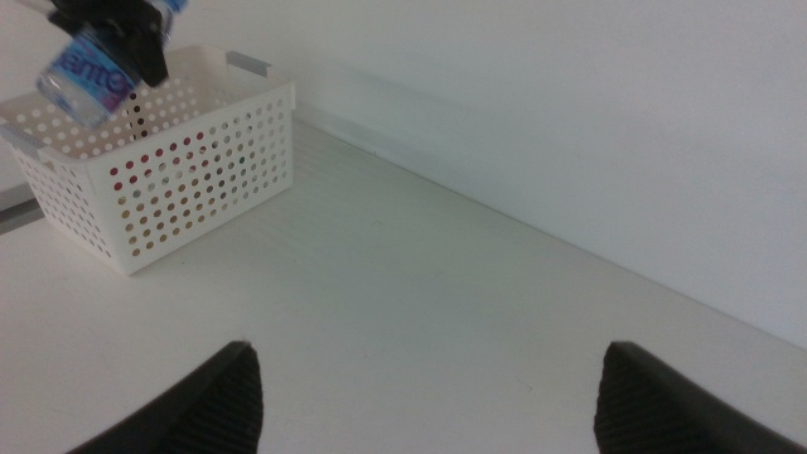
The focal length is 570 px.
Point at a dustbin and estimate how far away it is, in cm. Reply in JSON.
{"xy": [164, 165], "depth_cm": 56.1}
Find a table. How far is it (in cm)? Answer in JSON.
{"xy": [416, 328], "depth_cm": 54.7}
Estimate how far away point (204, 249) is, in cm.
63.4
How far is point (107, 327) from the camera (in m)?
0.540
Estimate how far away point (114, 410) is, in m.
0.467
